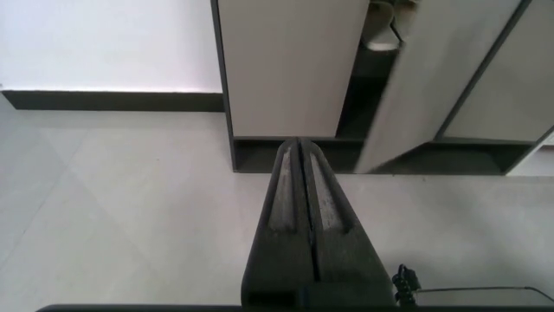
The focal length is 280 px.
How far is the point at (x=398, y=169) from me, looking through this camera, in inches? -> Estimated at 23.8 inches.
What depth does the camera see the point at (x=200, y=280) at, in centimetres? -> It's 43.7 centimetres away.
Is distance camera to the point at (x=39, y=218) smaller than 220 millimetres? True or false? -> False.
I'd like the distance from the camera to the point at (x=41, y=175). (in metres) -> 0.552 metres or so.
